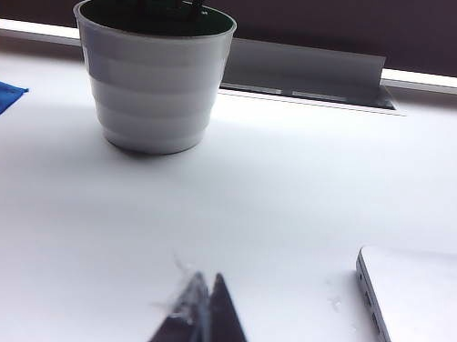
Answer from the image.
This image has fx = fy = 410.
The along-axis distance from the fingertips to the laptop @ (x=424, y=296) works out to 12.9 centimetres.
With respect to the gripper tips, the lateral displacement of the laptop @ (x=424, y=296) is 13.0 centimetres to the right.
